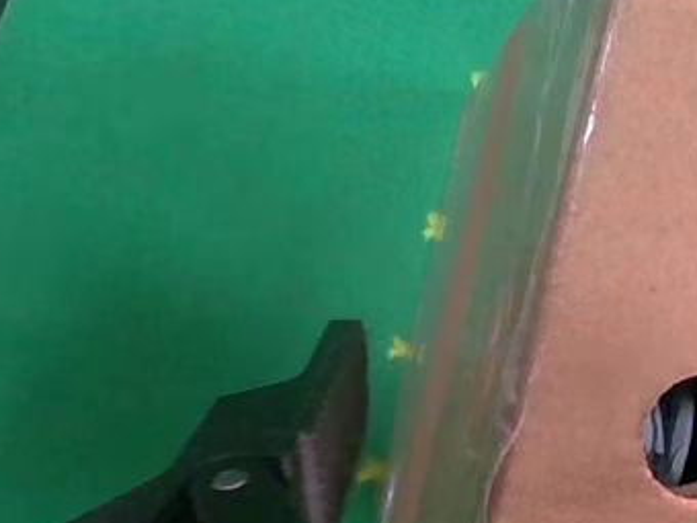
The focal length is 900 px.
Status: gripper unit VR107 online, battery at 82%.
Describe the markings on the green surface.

It has a row of small yellow marks, some of them star-like or X-shaped.

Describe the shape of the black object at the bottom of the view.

Angular, with a raised, blunt tip

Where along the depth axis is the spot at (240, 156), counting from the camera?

15 inches.

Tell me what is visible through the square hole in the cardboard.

The hole is round; something dark and grey shows through.

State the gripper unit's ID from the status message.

The gripper unit's ID is VR107.

